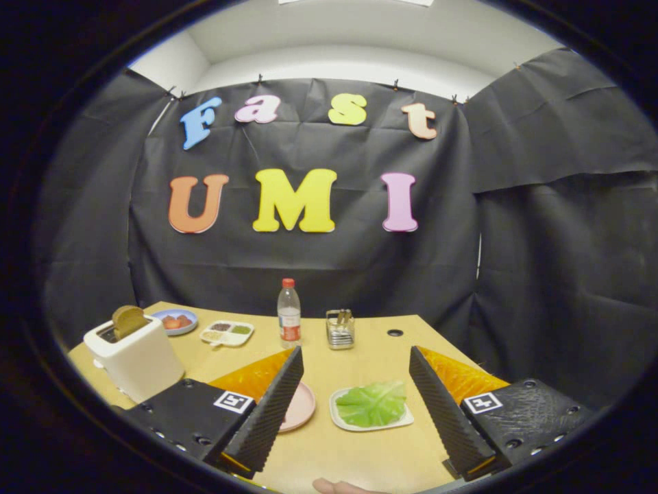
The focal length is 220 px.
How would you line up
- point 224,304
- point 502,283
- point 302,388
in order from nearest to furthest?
point 302,388 < point 502,283 < point 224,304

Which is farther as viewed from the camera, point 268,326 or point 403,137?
point 403,137

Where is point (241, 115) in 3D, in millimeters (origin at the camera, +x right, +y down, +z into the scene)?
(-484, -757, 863)

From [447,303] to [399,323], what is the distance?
357 mm

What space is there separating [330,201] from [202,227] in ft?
1.963

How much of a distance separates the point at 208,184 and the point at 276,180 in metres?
0.340

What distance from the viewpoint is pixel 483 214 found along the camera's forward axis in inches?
33.83

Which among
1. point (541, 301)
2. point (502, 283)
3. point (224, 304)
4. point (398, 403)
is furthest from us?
point (224, 304)

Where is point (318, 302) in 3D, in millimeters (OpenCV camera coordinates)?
(-52, 280, 946)

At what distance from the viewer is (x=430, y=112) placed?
0.912 m

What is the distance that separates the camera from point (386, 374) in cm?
43.3

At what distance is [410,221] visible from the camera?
0.939 meters

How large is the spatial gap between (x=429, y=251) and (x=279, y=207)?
2.321 ft

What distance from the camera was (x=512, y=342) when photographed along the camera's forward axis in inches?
23.18

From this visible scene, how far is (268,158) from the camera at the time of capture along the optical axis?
90.5cm

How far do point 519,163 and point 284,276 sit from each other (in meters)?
1.177

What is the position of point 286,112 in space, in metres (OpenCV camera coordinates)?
(-0.248, -0.759, 0.891)

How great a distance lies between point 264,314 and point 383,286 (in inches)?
22.01

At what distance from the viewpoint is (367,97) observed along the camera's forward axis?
0.915 m

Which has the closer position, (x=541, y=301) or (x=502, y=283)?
(x=541, y=301)

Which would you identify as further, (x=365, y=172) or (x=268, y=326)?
(x=365, y=172)

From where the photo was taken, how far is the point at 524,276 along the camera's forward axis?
1.996 feet

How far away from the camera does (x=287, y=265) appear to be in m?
0.937
